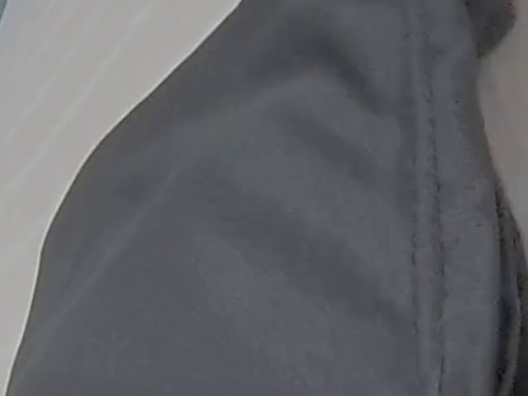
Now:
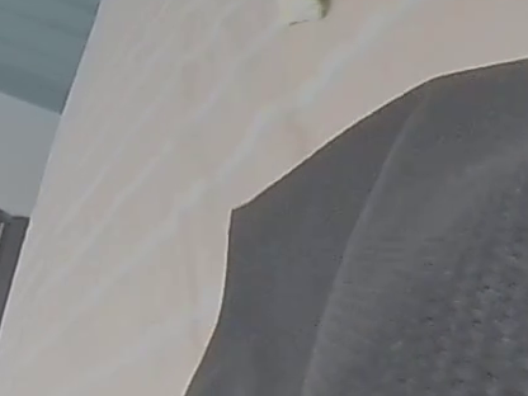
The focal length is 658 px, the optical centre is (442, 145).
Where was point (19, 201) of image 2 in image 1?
out of view
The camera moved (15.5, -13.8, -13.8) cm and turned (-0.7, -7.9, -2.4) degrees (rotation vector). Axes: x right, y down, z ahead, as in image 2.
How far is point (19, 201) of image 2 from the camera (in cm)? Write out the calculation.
In image 1: out of view, so can't triangulate
Depth by eye ≈ 229.6 cm
